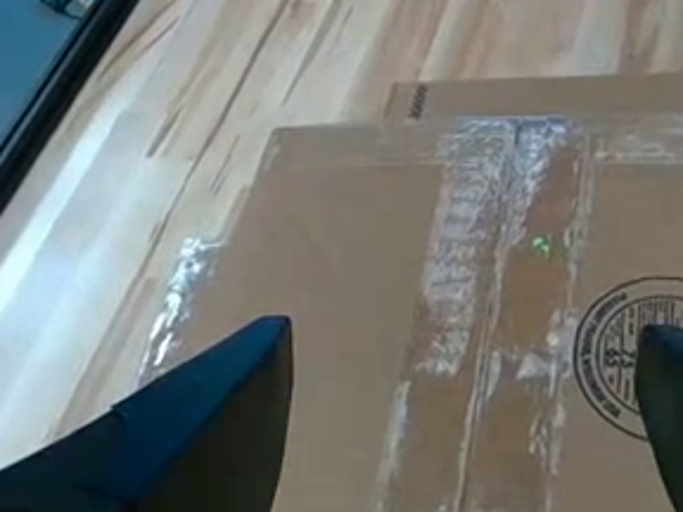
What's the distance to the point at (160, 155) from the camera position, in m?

0.504 m

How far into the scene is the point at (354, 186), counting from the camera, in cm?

28.2 cm

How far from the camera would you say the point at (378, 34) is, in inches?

19.2 in

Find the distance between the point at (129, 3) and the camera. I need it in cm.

60.7 cm

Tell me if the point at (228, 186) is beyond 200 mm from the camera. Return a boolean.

True

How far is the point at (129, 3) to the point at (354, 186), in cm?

40.7 cm

